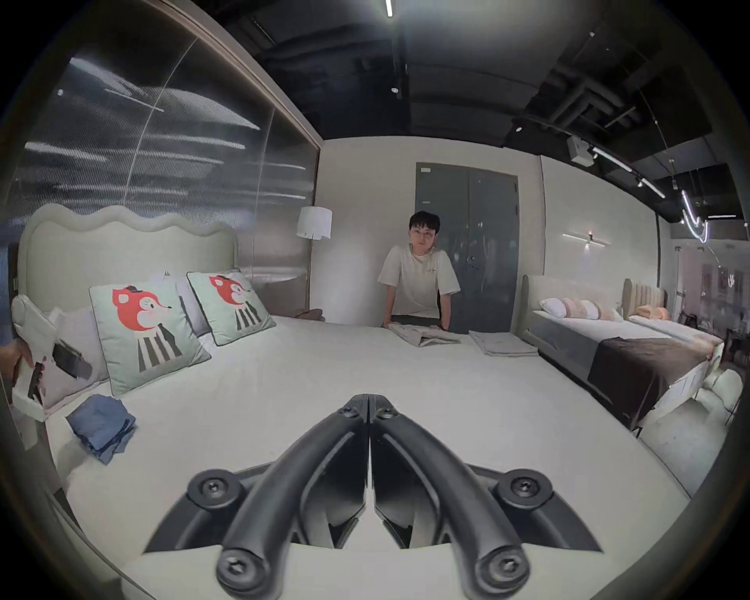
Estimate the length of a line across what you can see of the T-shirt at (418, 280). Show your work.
True span ~ 53.0 cm
Edges: (378, 276), (459, 285)
Apparent span = sqrt((459 - 378)**2 + (285 - 276)**2) = 81 px
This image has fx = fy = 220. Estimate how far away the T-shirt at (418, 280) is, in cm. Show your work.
Distance = focal length * true span / apparent span = 220 * 53.0 / 81 = 144.0 cm
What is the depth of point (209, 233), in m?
1.16
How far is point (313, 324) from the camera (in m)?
1.28
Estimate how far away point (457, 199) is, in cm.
253.9
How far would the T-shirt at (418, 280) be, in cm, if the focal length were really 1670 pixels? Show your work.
Distance = focal length * true span / apparent span = 1670 * 53.0 / 81 = 1092.7 cm
